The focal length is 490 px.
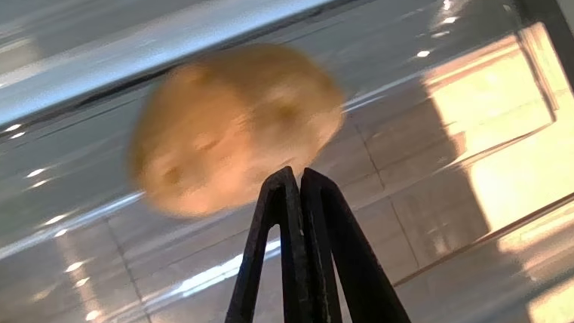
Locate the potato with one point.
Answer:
(234,126)

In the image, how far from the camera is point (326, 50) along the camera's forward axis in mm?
327

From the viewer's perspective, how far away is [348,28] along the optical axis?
328 mm

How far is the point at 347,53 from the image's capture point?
12.95 inches

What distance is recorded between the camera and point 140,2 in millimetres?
259

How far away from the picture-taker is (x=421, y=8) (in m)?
0.342
